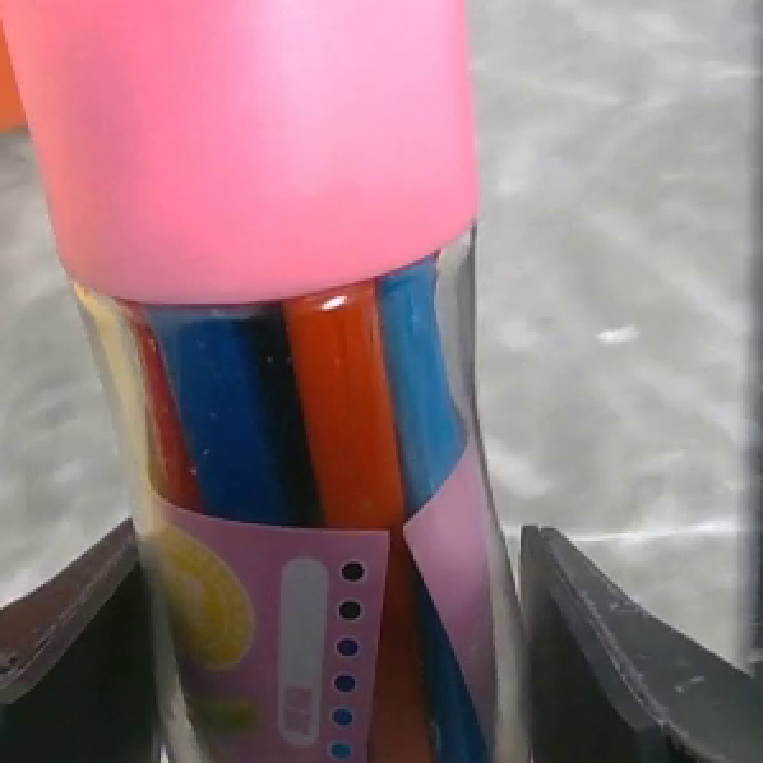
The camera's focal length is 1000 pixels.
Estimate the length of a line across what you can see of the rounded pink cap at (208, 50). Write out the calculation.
Physical span ≈ 3.9 cm
Edges: (14, 63), (465, 34)
Span in pixels = sqrt((465 - 14)^2 + (63 - 34)^2) = 452 px
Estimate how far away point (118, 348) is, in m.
0.10
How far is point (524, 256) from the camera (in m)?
0.43
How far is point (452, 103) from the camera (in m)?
0.09
